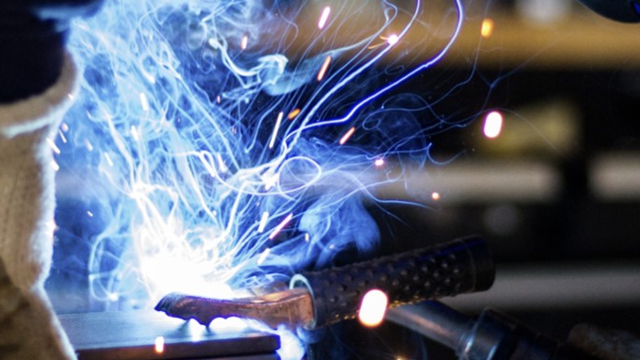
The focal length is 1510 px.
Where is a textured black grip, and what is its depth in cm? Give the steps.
Position in the image: (399, 279)
Edge pixels: (289, 286), (489, 260)
Apparent size = sqrt((489 - 289)^2 + (286 - 260)^2) = 202 px
Actual size: about 10.7 cm
Depth = focal length * actual size / apparent size = 1510 * 10.7 / 202 = 80.0 cm
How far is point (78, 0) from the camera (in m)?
0.639
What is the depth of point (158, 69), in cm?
97.5
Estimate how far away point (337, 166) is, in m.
0.978
